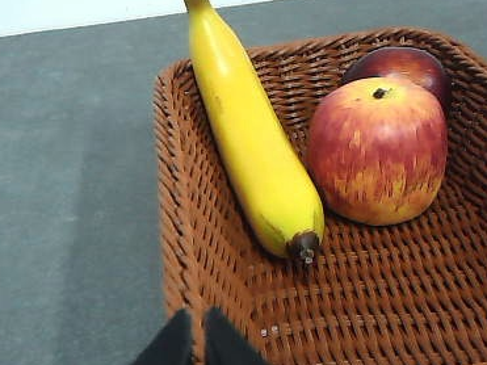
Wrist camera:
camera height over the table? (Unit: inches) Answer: 8.2
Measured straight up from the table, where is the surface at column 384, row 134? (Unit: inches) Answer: 2.7
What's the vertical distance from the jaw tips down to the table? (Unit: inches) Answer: 4.6
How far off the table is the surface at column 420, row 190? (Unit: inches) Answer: 1.4
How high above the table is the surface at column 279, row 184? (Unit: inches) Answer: 2.0
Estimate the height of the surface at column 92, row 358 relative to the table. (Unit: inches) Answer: 0.0
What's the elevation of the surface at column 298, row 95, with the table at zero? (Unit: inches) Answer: 1.3
